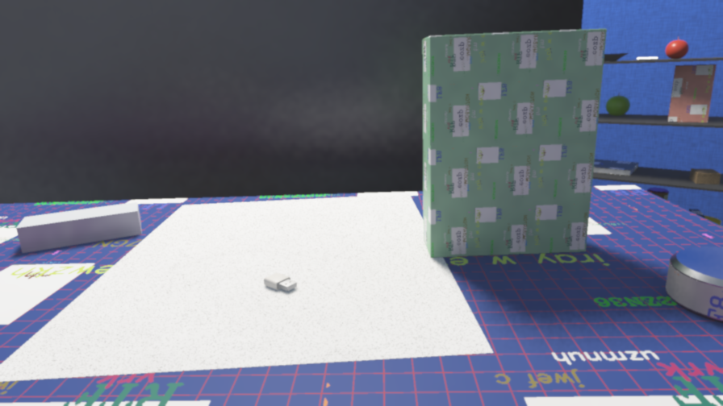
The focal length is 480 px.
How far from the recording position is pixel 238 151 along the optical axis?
106.3 cm

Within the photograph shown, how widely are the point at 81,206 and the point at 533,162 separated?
0.69 metres

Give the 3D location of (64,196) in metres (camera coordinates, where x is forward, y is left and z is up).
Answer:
(1.106, 0.684, 0.016)

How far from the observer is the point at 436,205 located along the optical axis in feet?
1.62

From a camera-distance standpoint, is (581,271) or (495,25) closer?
(581,271)

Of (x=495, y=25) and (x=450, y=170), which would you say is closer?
(x=450, y=170)

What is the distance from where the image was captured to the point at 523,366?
1.064ft

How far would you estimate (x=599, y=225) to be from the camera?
58.5 centimetres

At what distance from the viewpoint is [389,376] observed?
319mm

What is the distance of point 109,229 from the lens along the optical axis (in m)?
0.61

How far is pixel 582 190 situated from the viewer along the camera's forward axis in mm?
490

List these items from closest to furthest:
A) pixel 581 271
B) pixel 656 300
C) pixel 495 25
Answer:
pixel 656 300, pixel 581 271, pixel 495 25

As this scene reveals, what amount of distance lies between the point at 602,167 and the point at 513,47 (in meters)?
1.42

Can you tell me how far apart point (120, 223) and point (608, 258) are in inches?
22.57

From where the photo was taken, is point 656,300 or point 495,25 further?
point 495,25

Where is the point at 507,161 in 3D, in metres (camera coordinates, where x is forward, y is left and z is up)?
(0.481, -0.147, 0.042)

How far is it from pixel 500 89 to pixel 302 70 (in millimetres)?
630

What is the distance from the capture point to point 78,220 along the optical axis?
0.59 m

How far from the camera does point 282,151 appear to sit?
1.06m

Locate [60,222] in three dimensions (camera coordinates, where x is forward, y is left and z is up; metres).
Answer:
(0.583, 0.366, -0.024)

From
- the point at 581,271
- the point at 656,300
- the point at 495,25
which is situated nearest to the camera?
the point at 656,300

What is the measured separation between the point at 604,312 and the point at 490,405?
0.16m

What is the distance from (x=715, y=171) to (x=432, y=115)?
4.787 ft
